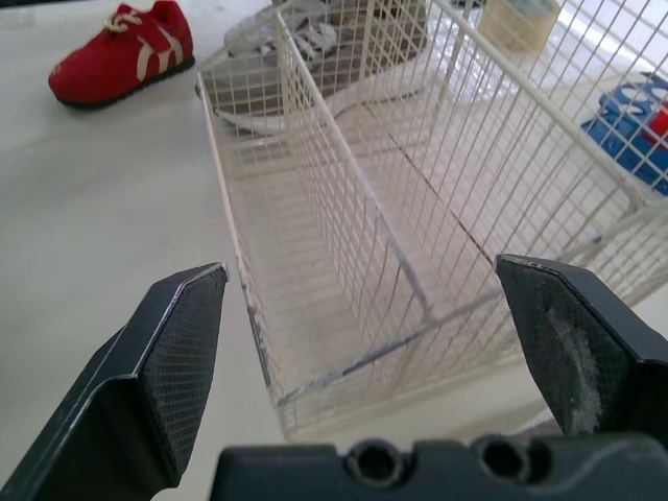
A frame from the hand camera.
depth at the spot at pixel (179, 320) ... 7.3 cm
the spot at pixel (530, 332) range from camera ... 8.5 cm
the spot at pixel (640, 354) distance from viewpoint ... 5.8 cm
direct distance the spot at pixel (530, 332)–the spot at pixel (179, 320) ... 7.1 cm
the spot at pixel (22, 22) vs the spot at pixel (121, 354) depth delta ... 44.3 cm
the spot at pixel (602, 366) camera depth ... 6.4 cm
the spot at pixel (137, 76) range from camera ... 43.9 cm
